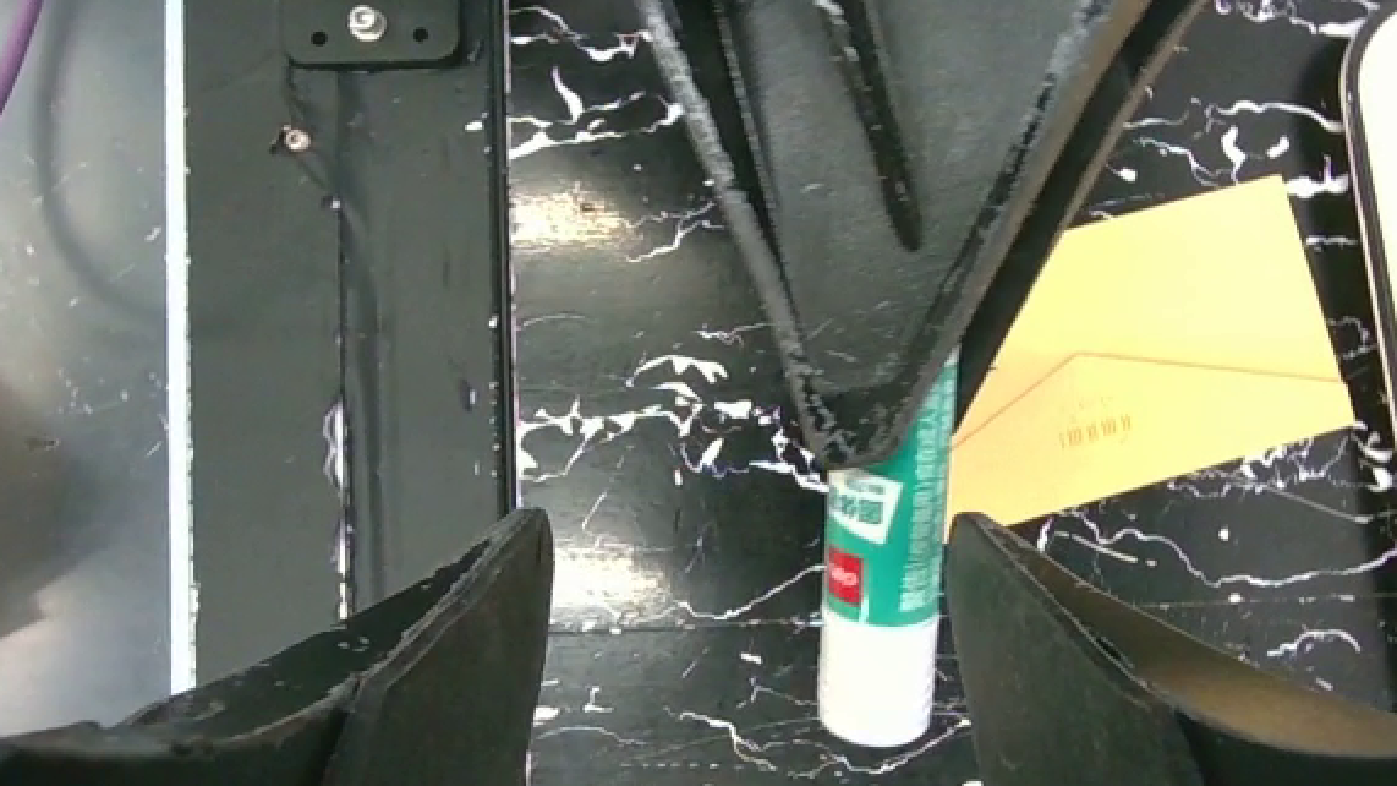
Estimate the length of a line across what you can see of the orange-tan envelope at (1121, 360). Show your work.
Physical size ≈ 11.0 cm
Edges: (1084, 227), (1157, 484)
Size in the image = sqrt((1157 - 1084)^2 + (484 - 227)^2) = 267 px
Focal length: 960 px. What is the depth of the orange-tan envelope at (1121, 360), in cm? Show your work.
Depth = focal length * physical size / size in the image = 960 * 11.0 / 267 = 39.6 cm
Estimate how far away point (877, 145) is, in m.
0.127
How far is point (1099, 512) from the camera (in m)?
0.393
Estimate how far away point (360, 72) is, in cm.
38.5
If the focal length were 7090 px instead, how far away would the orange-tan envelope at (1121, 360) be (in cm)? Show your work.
Depth = focal length * physical size / size in the image = 7090 * 11.0 / 267 = 292.1 cm
